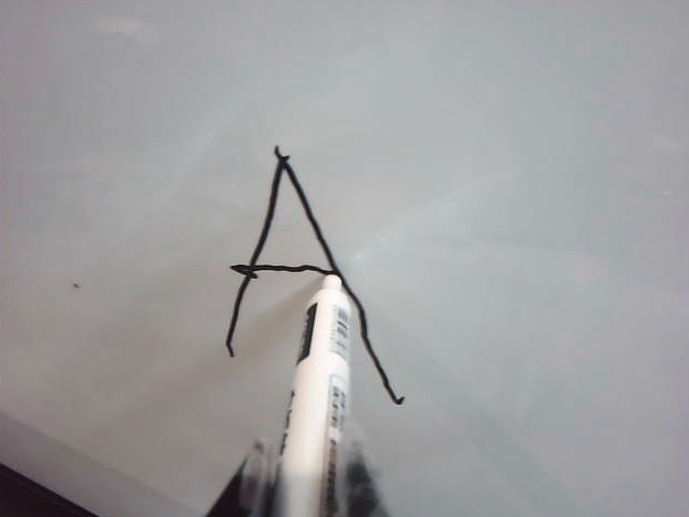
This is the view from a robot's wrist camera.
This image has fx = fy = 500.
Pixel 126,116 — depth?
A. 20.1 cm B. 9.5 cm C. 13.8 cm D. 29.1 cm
A

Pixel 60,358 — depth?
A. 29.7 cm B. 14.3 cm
A

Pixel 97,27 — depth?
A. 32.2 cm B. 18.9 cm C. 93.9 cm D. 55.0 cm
B

